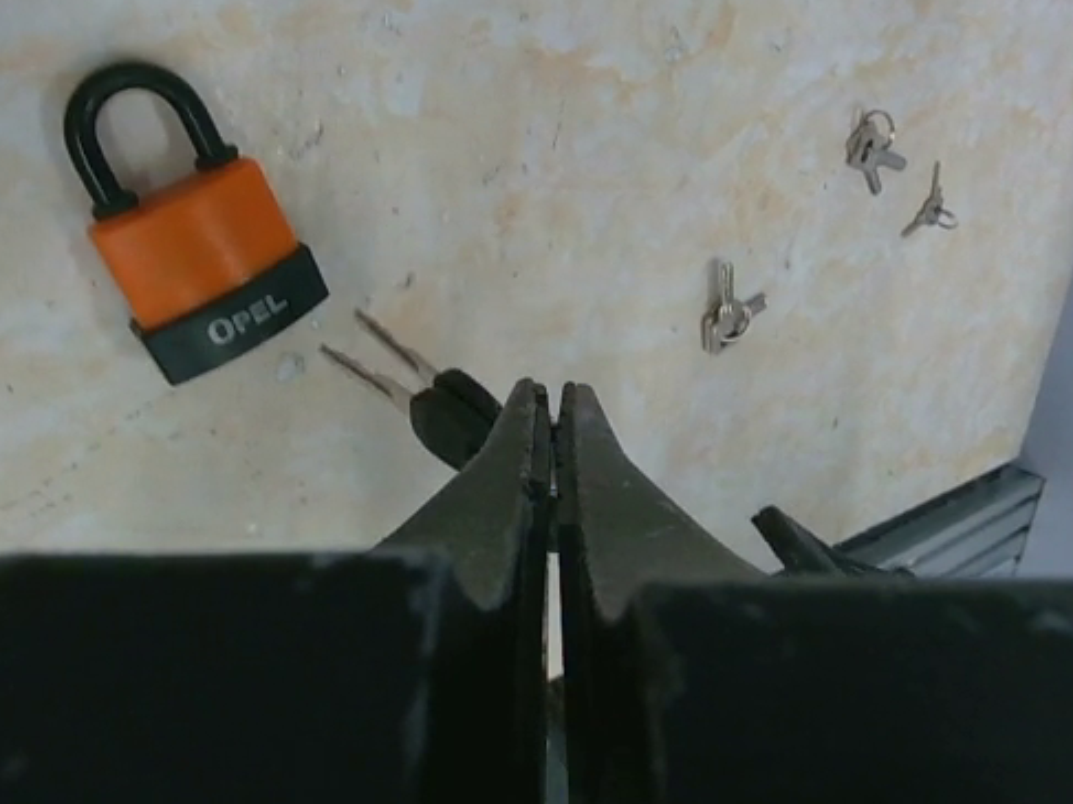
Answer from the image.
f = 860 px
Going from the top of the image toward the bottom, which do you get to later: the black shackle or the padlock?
The padlock.

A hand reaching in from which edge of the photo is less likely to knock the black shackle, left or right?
Right.

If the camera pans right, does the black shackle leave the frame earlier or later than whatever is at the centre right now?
Earlier.

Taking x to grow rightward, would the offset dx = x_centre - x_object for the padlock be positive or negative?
Positive.

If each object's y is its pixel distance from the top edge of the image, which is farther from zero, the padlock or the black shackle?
The padlock.

